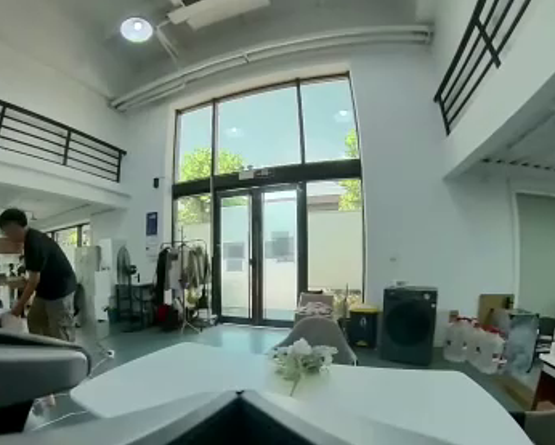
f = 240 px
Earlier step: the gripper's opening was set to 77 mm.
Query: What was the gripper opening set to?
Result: 77 mm
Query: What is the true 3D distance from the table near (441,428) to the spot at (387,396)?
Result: 0.2 metres
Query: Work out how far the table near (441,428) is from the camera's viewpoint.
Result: 0.4 metres
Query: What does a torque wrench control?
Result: How tightly a bolt is turned
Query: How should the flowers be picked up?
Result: Grip them gently by the stems so the petals aren't crushed.
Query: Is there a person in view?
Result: Yes, on the left.
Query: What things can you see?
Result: Table, flowers, chair, clothes rack, glass doors, person
